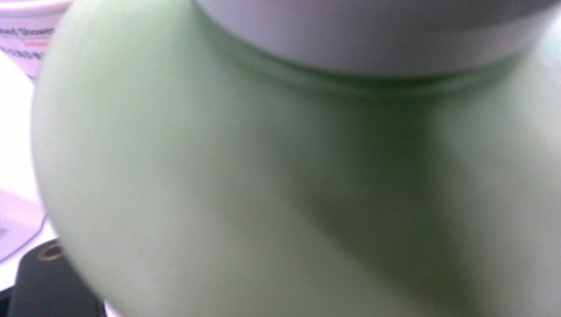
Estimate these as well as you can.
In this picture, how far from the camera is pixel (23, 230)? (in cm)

Close to 19.7 centimeters.

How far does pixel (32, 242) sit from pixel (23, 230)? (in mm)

Roughly 11 millimeters in a straight line.

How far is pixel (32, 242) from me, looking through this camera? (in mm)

Close to 201 millimeters.

